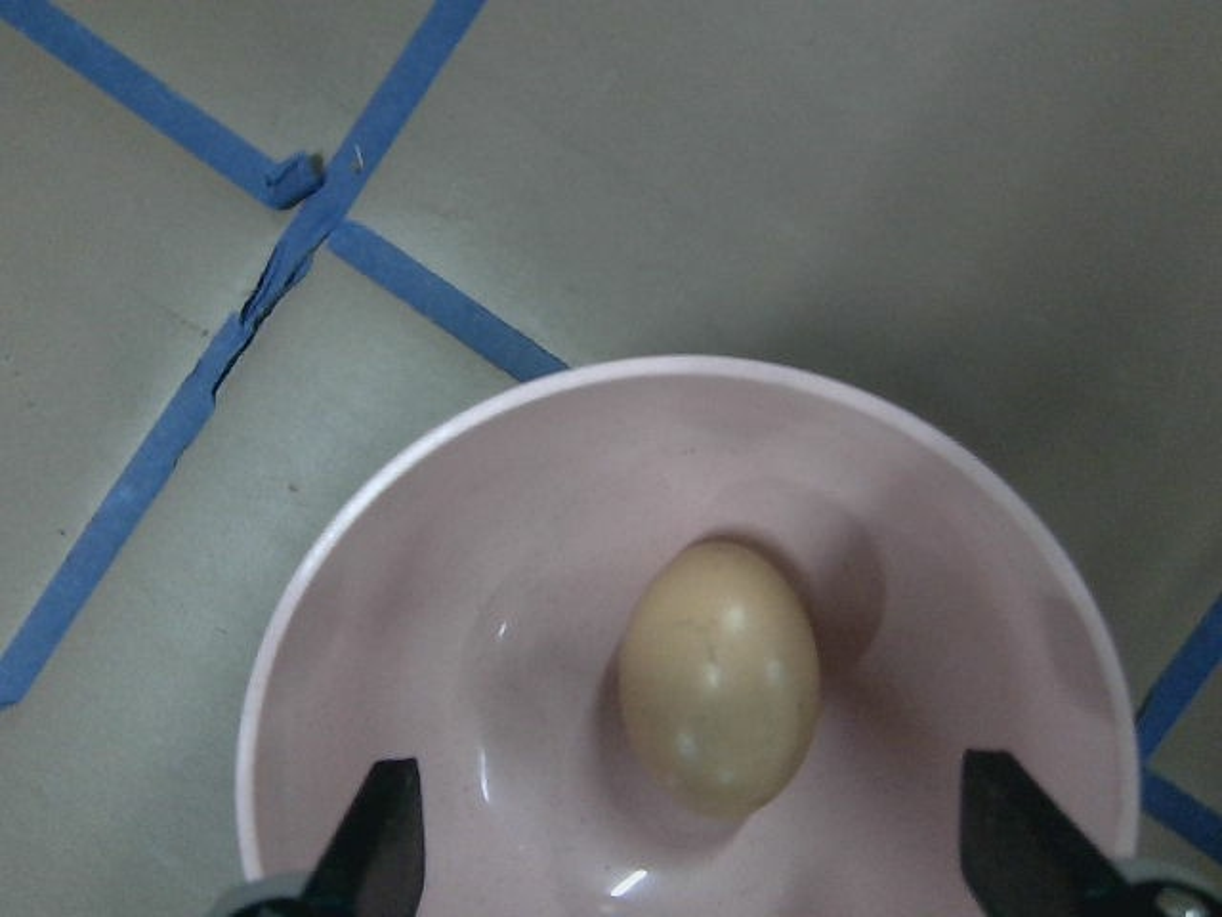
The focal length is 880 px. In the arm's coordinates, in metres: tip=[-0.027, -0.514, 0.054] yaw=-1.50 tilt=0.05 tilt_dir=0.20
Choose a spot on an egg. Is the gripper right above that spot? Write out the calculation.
Egg: pixel (718, 673)
Going straight down, the gripper lands at: (678, 742)
Gap right in the picture ≈ 0.009 m
Gap up in the picture ≈ 0.014 m
Picture right, in the arm's axes = (cos(yaw), sin(yaw)) = (cos(-1.50), sin(-1.50)) = (0.071, -0.997)
Picture up, in the arm's axes = (-sin(yaw), cos(yaw)) = (0.997, 0.071)
Move = gap right × picture right + gap up × picture up = 0.009 × (0.071, -0.997) + 0.014 × (0.997, 0.071) = (0.015, -0.008) m
Goal = tip + move = (-0.027, -0.514) + (0.015, -0.008) = (-0.012, -0.522) m
Length of the move = √(0.015² + (-0.008)²) = 0.017 m
Lined up (within 0.02 m)? 0.017 < 0.02, so yes
